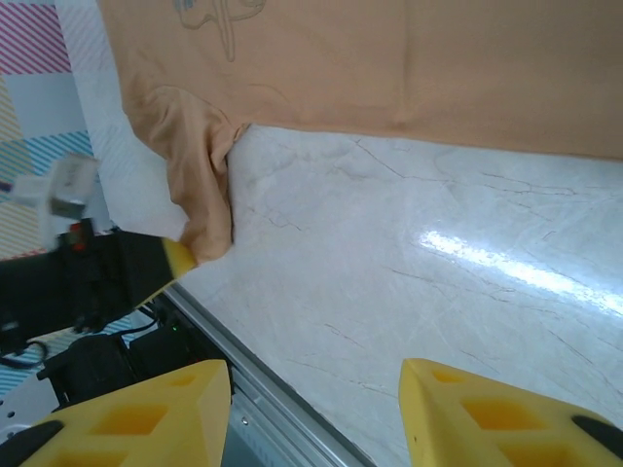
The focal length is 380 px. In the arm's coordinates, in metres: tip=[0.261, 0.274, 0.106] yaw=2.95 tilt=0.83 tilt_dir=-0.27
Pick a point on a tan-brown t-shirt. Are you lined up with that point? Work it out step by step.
Tan-brown t-shirt: pixel (522, 75)
Where the gripper would land if it went straight down: (488, 256)
Gap right in the picture ≈ 0.000 m
Gap up in the picture ≈ 0.067 m
Picture right, in the arm's axes = (cos(yaw), sin(yaw)) = (cos(2.95), sin(2.95)) = (-0.982, 0.190)
Picture up, in the arm's axes = (-sin(yaw), cos(yaw)) = (-0.190, -0.982)
Move = gap right × picture right + gap up × picture up = 0.000 × (-0.982, 0.190) + 0.067 × (-0.190, -0.982) = (-0.013, -0.066) m
Target = tip + move = (0.261, 0.274) + (-0.013, -0.066) = (0.248, 0.208) m
Distance to move = √((-0.013)² + (-0.066)²) = 0.067 m
Lined up (within 0.02 m)? 0.067 ≥ 0.02, so no
